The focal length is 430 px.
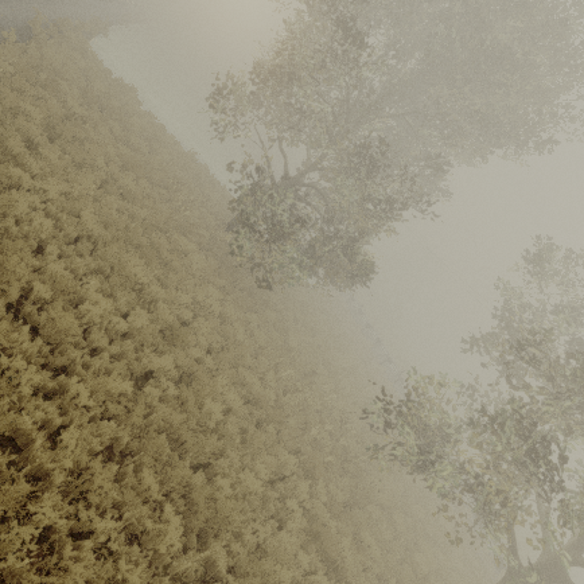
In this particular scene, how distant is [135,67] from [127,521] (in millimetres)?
34717

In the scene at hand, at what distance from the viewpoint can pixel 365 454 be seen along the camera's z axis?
681 inches

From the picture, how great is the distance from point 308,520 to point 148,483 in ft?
16.5

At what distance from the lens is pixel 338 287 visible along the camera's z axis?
21.9 m

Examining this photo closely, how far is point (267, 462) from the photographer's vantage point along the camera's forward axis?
10388 millimetres

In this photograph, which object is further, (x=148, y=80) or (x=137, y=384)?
(x=148, y=80)

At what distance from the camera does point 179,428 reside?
27.6 ft

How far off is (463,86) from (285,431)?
13.9m

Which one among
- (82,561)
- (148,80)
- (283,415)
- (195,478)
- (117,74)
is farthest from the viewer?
(148,80)

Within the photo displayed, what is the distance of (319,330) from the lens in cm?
2392

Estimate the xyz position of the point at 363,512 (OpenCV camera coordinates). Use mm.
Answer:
(2035, 6394, 13978)

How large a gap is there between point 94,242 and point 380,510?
12249 mm

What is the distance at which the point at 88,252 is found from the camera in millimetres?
9161

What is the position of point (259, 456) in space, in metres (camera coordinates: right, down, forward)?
(-0.80, 3.60, 10.13)

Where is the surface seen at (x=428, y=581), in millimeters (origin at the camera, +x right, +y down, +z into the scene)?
(3755, 8060, 13768)

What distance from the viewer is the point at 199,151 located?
1221 inches

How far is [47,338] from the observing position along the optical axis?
7.06 metres

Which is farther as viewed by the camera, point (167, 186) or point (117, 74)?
point (117, 74)

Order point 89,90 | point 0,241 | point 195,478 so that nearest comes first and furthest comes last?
point 0,241, point 195,478, point 89,90

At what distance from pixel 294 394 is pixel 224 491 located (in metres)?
6.25

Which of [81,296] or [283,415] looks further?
[283,415]

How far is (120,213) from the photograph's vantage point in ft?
39.0
